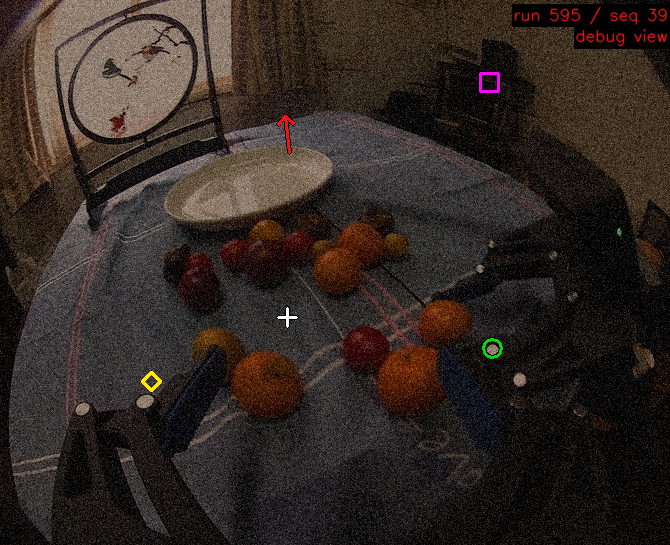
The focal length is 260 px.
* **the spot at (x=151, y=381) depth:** 15.5 cm.
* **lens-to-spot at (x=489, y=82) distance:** 91.9 cm.
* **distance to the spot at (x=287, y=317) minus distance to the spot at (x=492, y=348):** 7.3 cm.
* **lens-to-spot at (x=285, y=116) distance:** 111.8 cm.
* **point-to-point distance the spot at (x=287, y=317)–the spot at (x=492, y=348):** 15.0 cm.
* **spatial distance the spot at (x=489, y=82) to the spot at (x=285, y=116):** 116.1 cm.
